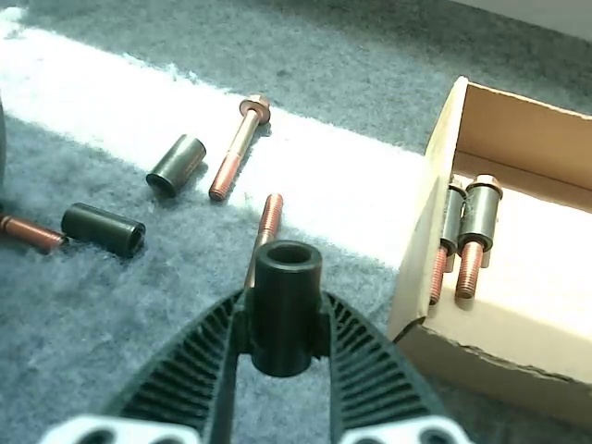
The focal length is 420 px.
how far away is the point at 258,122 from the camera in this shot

25.3 cm.

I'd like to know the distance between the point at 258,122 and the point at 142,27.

13.3 cm.

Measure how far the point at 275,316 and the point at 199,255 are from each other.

10.4 cm.

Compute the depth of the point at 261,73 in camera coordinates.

29.2 cm.

